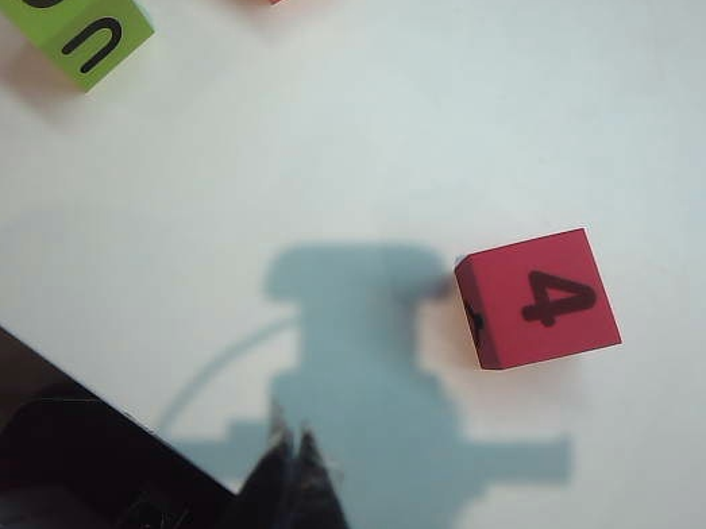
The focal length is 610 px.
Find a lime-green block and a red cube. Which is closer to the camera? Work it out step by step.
Lime-green block: at (111, 27), depth ≈ 31.8 cm
Red cube: at (535, 298), depth ≈ 25.7 cm
Compare the depths: 25.7 < 31.8
Closer: red cube
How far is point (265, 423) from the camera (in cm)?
29.5
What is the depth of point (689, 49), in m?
0.335
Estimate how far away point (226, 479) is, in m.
0.290
